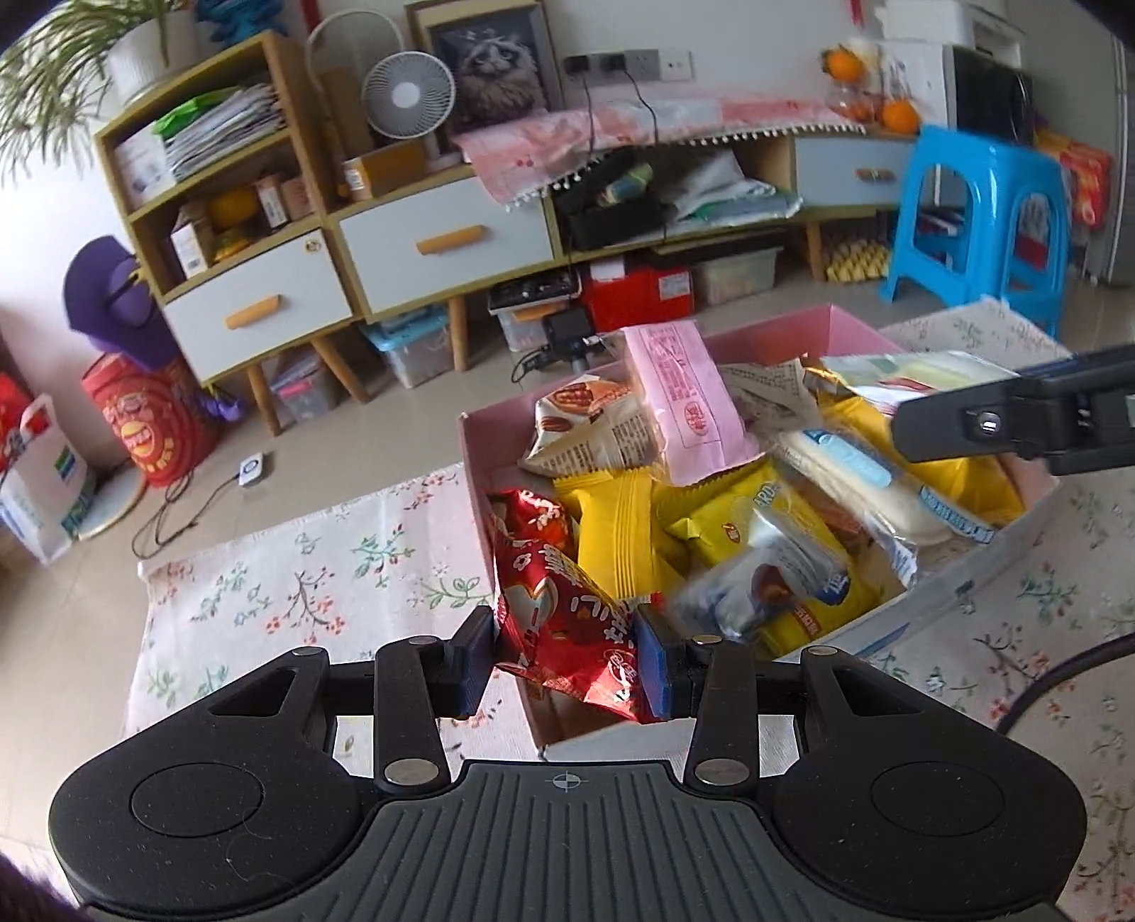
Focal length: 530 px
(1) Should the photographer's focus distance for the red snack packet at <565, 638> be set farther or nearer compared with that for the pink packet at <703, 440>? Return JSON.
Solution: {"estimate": "nearer"}
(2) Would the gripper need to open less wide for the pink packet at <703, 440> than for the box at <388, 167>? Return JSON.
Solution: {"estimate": "yes"}
